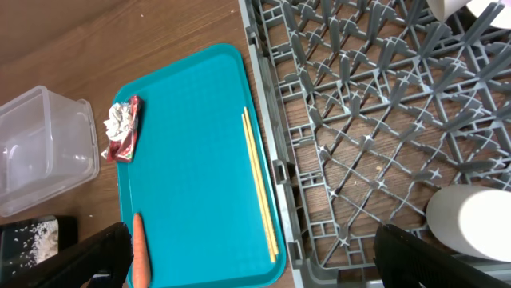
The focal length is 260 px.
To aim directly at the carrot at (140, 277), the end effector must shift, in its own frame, down.
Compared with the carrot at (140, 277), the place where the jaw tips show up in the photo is higher.
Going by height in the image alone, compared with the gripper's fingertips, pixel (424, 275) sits lower.
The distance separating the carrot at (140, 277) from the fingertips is 442 millimetres.
